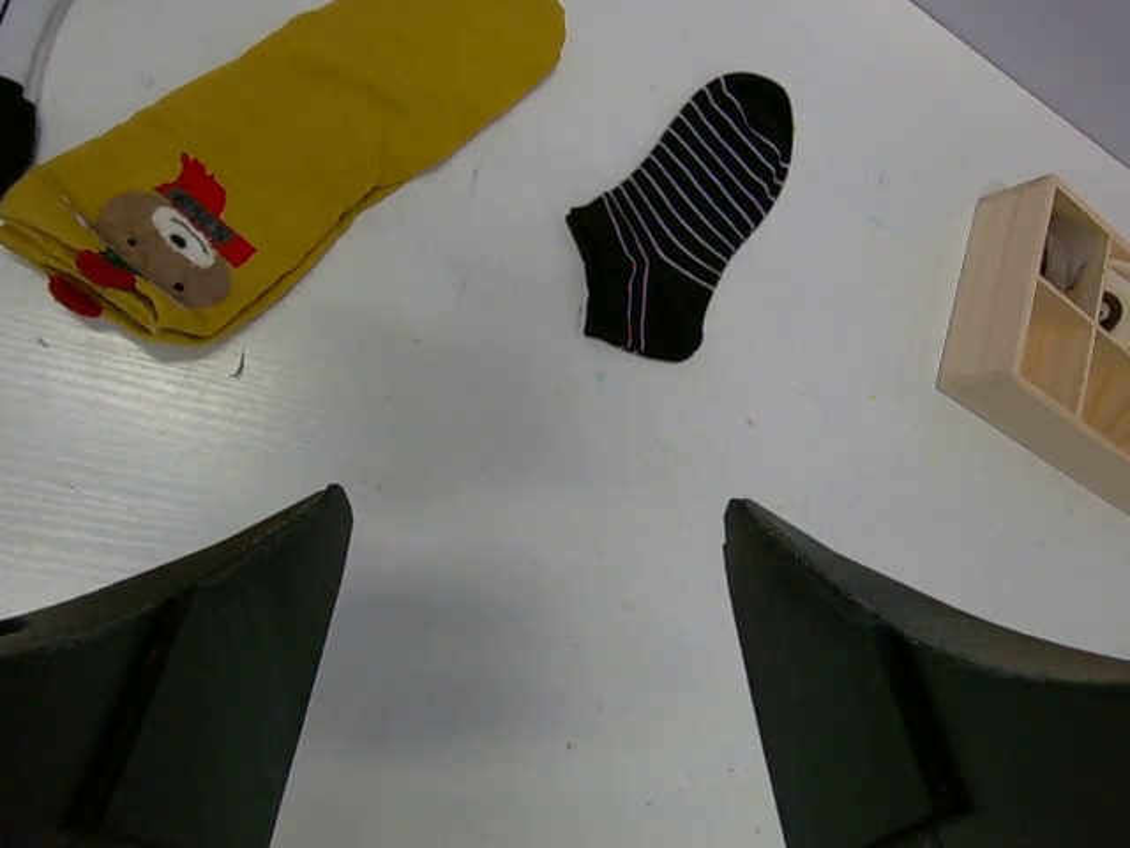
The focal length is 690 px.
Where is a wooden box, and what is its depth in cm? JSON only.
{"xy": [1049, 401], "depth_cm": 45.7}
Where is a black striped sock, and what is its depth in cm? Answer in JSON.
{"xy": [657, 239], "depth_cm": 38.5}
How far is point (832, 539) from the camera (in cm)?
43.7
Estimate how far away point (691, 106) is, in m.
0.402
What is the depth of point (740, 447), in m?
0.409
